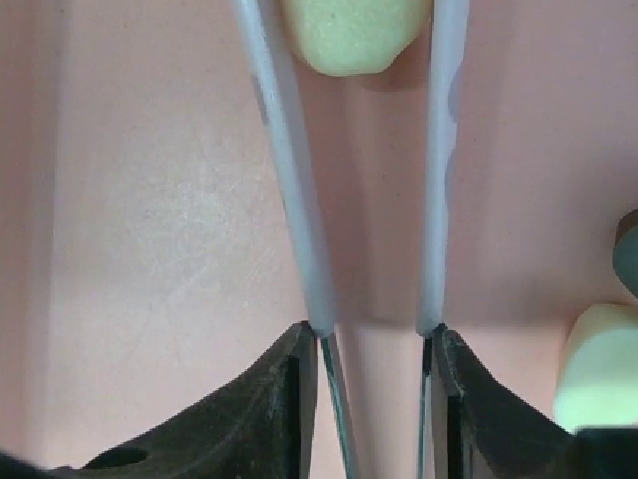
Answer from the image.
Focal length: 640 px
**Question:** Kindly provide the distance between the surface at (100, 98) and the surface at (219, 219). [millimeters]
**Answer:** 36

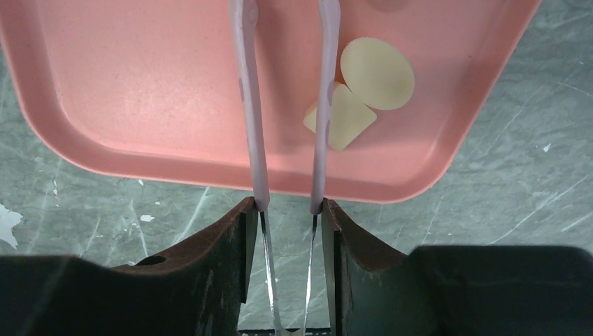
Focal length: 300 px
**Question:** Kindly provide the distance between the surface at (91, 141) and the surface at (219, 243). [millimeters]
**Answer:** 120

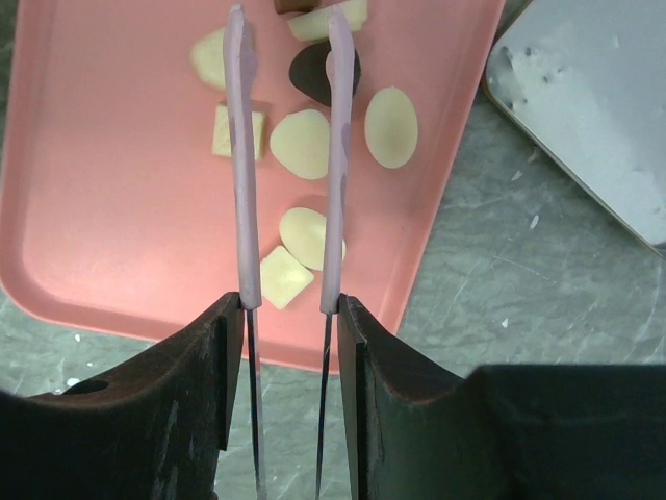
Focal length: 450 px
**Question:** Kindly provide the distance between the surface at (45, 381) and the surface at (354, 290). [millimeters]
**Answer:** 188

